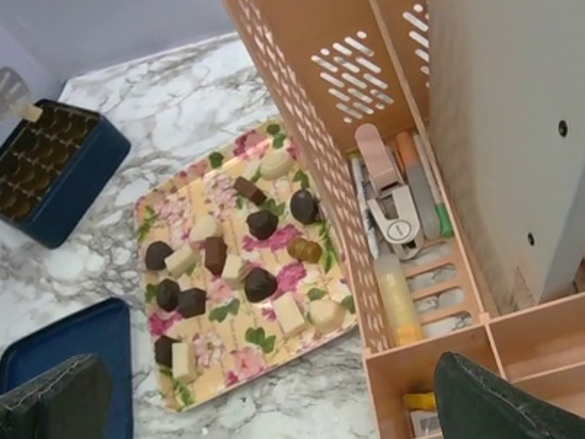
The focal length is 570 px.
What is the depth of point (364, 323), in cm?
40.6
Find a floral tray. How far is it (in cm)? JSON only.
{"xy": [236, 339], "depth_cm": 54.5}
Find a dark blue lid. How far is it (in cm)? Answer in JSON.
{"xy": [98, 329], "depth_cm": 63.9}
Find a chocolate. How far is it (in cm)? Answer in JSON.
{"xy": [259, 282], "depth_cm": 54.2}
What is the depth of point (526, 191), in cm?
33.3
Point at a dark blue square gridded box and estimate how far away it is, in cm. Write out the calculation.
Pixel: (51, 166)
Edges: (10, 223), (91, 111)
Span in the image = √((91 - 10)² + (223 - 111)²) = 138 px
Real span ≈ 18.1 cm
Distance = focal length × real span / span in the image = 570 × 18.1 / 138 = 74.8 cm
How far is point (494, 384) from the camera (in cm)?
11.5
